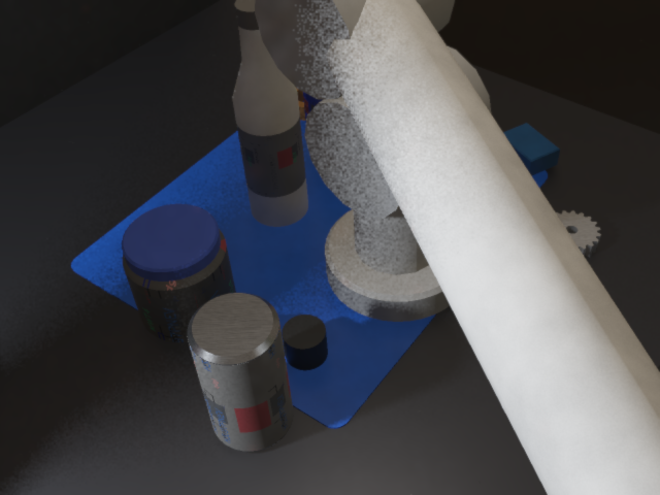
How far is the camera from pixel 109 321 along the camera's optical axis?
741mm

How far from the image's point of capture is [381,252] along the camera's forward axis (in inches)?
27.47

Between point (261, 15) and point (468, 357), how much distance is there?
0.329m

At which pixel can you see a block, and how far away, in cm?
(532, 149), 84.3 cm

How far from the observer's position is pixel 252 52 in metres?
0.689

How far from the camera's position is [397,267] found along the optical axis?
27.79 inches

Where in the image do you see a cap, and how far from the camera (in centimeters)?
(305,341), 67.1 centimeters

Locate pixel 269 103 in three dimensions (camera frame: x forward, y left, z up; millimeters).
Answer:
(714, 54, 128)

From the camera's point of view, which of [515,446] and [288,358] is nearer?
[515,446]

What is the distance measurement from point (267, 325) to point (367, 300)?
0.158 meters

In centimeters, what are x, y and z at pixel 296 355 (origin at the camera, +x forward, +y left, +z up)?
(67.4, 2.8, -9.0)

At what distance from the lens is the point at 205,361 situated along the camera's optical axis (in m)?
0.555

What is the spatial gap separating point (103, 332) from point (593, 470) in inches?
19.27

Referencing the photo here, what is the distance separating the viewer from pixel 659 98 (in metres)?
2.463

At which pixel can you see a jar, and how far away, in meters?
(174, 266), 0.651 meters

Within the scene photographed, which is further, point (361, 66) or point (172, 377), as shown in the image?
point (172, 377)

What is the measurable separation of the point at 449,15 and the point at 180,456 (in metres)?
0.402

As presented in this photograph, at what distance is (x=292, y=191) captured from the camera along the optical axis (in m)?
0.789

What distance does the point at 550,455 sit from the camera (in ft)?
1.273

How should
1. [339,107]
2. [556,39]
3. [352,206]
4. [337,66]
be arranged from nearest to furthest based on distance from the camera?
[337,66] → [339,107] → [352,206] → [556,39]

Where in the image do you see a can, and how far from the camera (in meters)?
(242,370), 0.557 meters
